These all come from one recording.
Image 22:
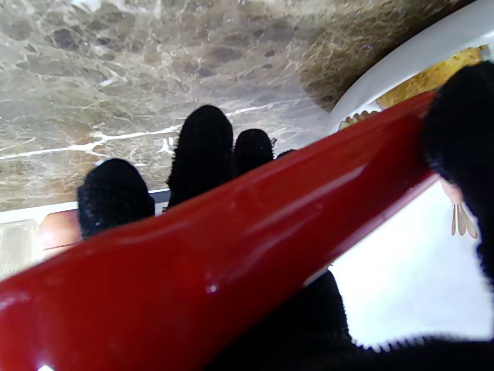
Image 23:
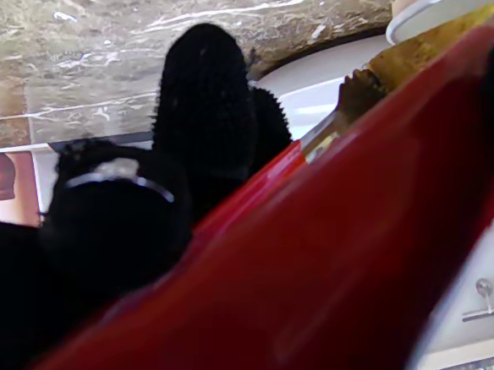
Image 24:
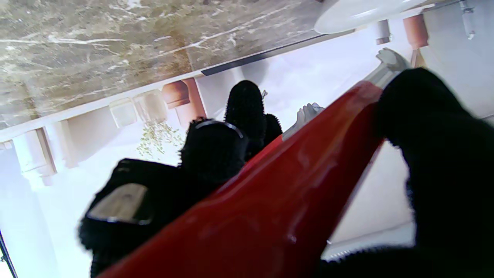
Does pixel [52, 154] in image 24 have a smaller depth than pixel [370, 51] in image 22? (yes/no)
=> No
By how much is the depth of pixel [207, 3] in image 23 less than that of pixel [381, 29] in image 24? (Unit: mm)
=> 431 mm
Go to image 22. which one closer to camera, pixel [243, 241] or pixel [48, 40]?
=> Pixel [243, 241]
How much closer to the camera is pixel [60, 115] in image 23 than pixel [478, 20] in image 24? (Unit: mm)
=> 211 mm
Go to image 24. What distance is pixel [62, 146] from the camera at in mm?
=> 670 mm
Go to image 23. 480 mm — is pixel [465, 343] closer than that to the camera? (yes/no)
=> No
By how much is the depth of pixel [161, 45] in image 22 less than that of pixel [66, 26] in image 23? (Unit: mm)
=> 106 mm
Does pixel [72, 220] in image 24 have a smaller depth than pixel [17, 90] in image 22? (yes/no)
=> No
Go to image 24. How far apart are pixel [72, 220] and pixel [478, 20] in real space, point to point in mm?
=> 1486 mm
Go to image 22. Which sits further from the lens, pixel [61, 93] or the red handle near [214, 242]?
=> Pixel [61, 93]
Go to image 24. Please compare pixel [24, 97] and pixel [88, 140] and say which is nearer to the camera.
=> Pixel [24, 97]
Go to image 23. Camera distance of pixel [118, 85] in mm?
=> 391 mm
